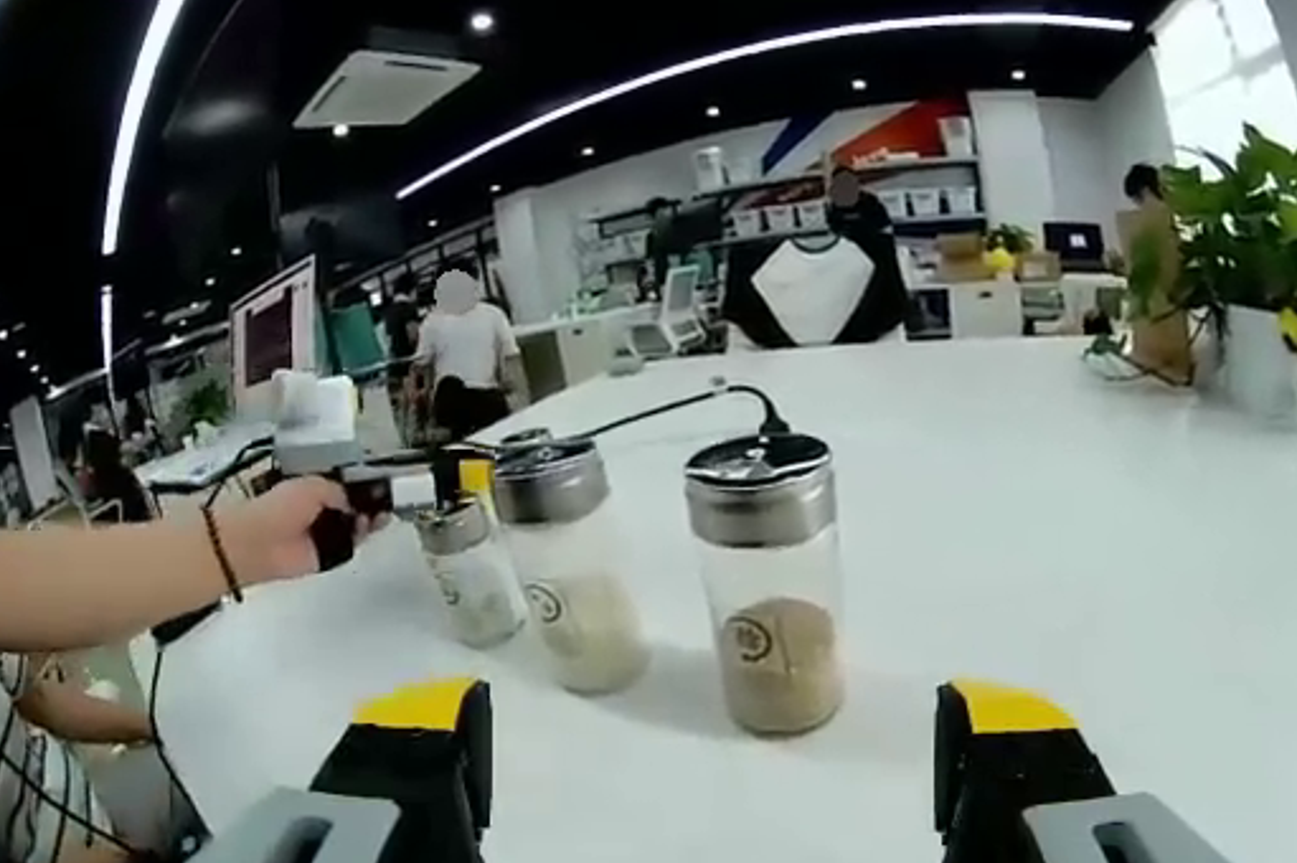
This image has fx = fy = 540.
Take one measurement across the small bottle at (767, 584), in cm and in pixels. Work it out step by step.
True size ≈ 4.9 cm
Edge pixels: (707, 588), (839, 580)
Size in the image = √((839 - 707)² + (588 - 580)²) = 132 px
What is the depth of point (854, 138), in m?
4.35
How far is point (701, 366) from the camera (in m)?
1.09
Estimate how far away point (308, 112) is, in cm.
195.5
